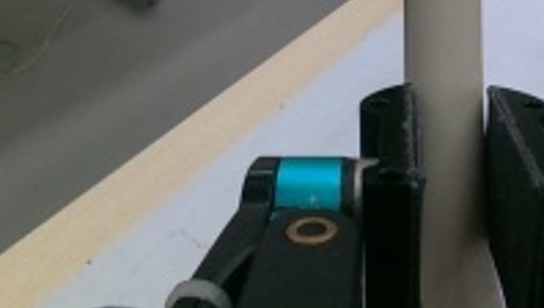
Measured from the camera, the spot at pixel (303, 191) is 0.3 ft away.
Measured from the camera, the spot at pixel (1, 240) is 4.4 ft away.
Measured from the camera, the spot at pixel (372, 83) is 1.8 ft away.
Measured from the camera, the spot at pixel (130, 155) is 4.7 ft away.
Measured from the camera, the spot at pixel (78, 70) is 5.4 ft away.
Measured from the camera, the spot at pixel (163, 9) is 5.8 ft away.
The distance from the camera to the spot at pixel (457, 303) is 0.3 ft.
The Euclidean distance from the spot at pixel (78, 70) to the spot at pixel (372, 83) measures 4.1 ft.
